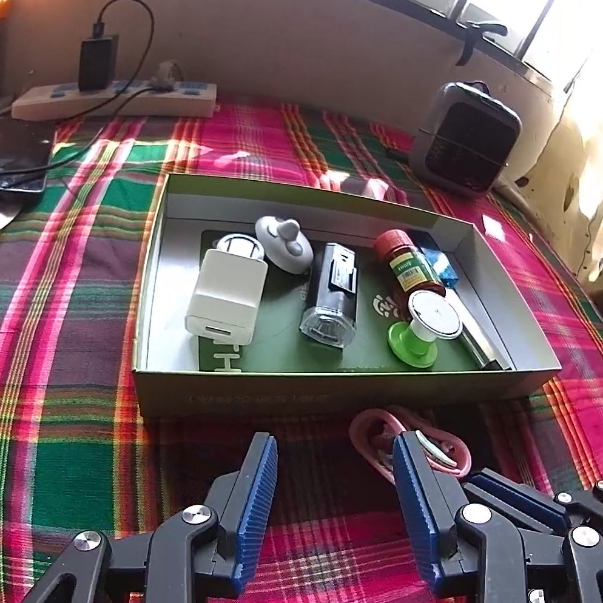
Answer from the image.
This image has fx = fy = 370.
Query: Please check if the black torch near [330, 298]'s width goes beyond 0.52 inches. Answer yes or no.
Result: Yes
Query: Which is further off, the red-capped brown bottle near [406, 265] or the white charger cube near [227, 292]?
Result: The red-capped brown bottle
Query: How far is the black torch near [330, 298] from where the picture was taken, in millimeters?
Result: Roughly 194 millimeters
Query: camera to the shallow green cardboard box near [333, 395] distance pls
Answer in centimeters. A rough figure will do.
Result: Roughly 16 centimeters
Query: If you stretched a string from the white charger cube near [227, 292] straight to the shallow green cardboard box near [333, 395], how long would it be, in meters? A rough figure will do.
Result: Roughly 0.07 meters
